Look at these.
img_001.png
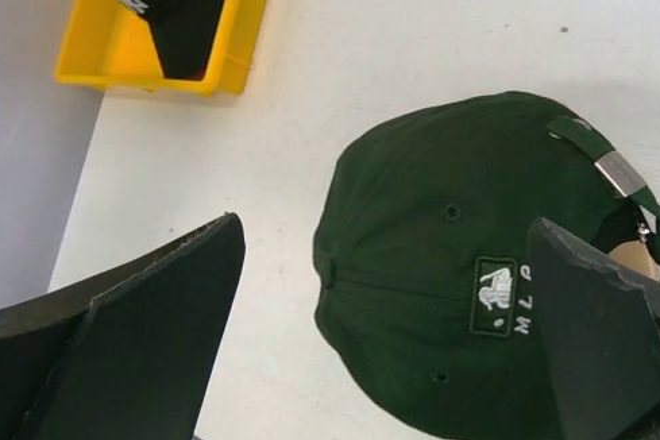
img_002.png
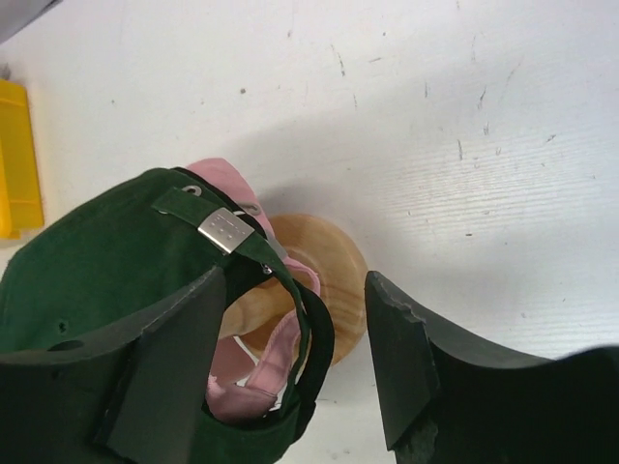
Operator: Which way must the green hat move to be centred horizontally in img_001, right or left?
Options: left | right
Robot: left
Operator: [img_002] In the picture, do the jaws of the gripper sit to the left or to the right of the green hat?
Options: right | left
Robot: right
